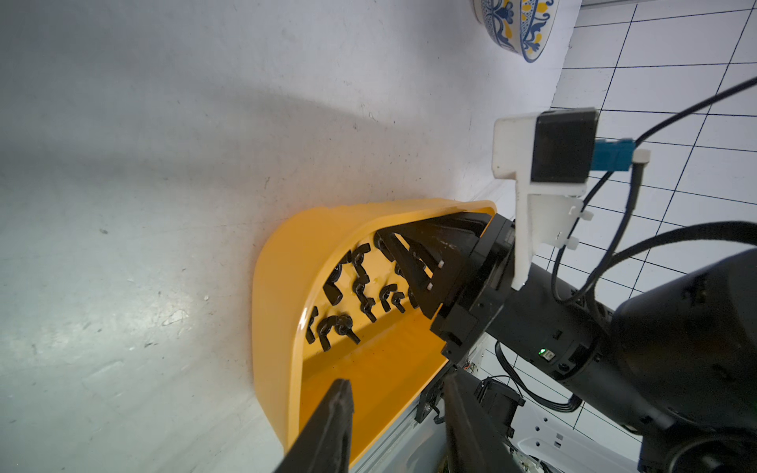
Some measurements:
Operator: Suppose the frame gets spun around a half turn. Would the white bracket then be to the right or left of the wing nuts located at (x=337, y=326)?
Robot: left
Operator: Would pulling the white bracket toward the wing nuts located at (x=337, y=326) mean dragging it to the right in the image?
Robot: no
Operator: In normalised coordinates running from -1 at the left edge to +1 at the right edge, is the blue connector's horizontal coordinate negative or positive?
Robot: positive
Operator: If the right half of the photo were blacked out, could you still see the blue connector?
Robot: no
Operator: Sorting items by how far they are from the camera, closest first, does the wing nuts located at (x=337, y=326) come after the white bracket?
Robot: yes
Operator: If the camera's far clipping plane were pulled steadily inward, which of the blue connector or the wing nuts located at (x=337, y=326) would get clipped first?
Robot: the wing nuts
